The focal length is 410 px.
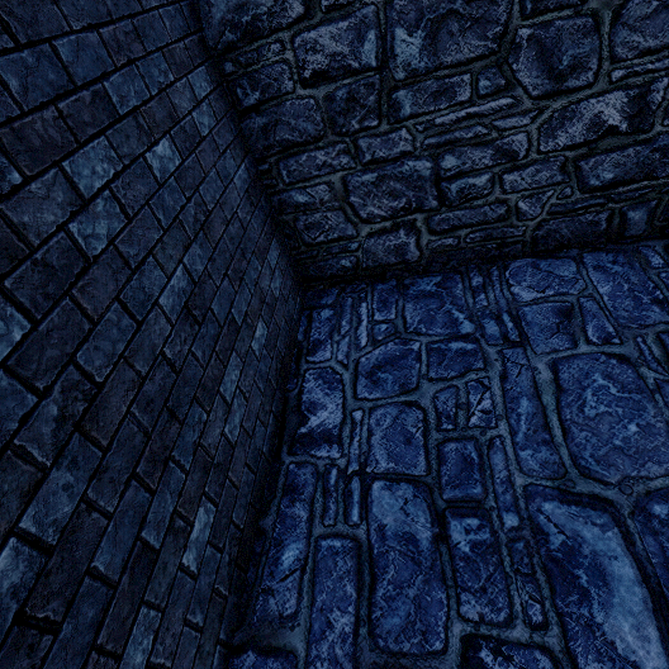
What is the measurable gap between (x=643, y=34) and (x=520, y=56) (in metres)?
0.77

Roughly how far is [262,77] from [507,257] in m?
2.83

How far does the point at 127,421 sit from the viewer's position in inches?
69.8

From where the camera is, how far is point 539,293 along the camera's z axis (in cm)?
373

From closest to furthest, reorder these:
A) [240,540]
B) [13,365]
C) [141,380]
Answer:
1. [13,365]
2. [141,380]
3. [240,540]

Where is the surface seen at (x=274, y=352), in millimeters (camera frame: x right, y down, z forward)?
(-533, 155, 3512)

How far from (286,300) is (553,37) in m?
2.89

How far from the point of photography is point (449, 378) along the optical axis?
3.33m

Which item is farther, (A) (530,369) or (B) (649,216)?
(B) (649,216)

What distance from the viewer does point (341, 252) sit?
426 cm

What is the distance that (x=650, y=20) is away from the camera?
2781 millimetres

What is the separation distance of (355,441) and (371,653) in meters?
1.25

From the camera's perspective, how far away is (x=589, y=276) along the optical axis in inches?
146

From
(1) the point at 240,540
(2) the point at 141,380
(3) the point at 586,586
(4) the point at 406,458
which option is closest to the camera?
(2) the point at 141,380

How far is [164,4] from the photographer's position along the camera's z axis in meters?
2.43

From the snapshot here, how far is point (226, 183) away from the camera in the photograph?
9.81ft

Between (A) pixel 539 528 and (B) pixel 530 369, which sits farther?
(B) pixel 530 369

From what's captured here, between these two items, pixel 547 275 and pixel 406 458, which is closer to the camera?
pixel 406 458

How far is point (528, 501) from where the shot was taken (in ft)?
8.40

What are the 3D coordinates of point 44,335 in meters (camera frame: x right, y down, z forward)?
(-1.07, 0.00, 1.42)

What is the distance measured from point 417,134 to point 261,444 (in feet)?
9.21

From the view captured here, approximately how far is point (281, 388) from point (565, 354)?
2.27 metres

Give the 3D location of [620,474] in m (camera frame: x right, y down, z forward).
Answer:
(1.67, 0.82, 2.54)
